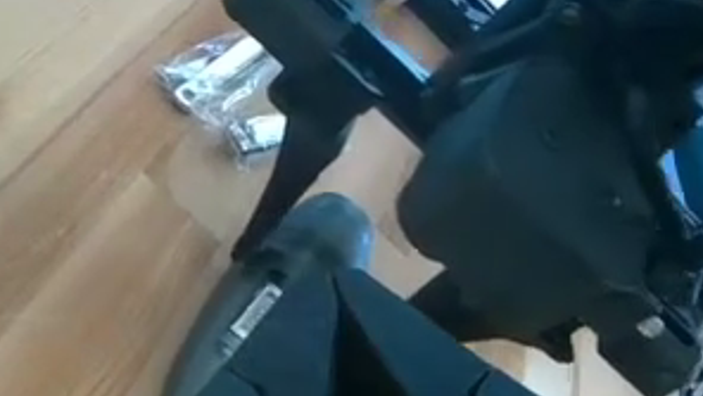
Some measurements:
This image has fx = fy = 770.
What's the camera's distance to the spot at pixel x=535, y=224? 17.3 centimeters
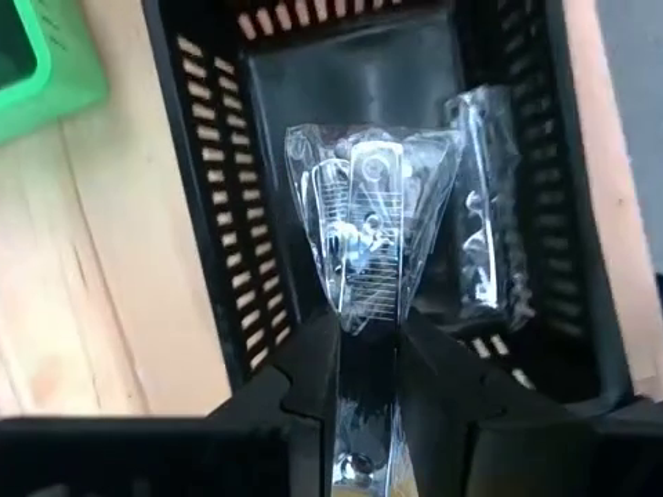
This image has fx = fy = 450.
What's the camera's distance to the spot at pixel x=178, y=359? 19.2 centimeters
